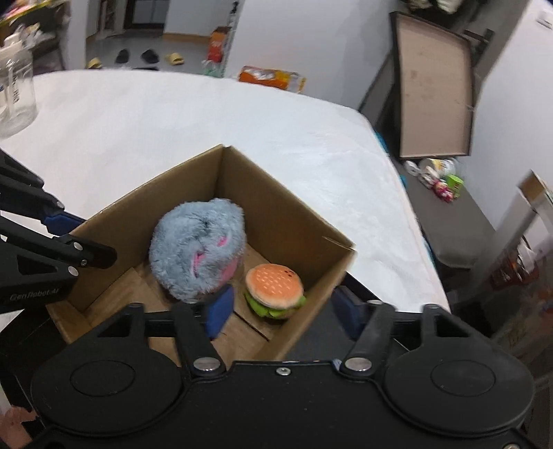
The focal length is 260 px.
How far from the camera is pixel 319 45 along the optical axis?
1.20 m

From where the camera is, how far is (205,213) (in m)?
0.20

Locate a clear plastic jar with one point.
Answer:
(16, 100)

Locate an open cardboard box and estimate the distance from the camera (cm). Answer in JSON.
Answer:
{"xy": [283, 221], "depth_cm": 23.2}

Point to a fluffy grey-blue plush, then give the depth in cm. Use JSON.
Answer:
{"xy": [199, 252], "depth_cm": 19.4}

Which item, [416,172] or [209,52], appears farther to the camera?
[209,52]

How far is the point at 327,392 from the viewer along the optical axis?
1.88 inches

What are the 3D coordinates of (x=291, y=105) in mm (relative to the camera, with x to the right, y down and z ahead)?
(19, -288, 556)

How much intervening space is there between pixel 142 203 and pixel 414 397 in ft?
0.66

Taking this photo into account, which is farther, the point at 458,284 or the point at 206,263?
the point at 458,284

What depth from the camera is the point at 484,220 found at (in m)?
0.64

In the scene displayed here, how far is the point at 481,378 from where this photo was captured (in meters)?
0.04

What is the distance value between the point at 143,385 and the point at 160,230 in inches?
6.30

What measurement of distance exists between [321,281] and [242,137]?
30.2 cm

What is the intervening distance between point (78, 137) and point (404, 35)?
2.459 ft

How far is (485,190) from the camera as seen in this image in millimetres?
679

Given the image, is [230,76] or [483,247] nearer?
[483,247]

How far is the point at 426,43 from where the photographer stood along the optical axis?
19.48 inches

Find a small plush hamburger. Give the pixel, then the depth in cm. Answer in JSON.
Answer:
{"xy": [275, 288], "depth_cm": 21.8}

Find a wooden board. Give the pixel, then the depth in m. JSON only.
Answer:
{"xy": [436, 104], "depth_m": 0.588}

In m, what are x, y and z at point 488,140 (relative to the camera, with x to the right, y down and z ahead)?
(0.715, -0.307, 0.648)

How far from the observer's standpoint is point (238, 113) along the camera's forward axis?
1.546ft
